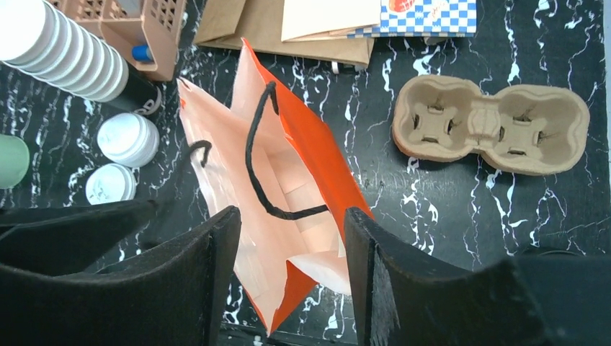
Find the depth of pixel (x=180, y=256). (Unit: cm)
8.5cm or so.
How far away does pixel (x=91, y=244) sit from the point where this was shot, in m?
It's roughly 0.201m from the lens.
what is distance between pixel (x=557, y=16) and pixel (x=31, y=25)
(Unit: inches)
Just about 26.5in.
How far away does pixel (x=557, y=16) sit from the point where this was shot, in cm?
Pixel (x=557, y=16) sits about 44.2cm away.
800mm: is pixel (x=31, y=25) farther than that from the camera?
Nope
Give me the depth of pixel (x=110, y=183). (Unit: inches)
Close to 21.4in.
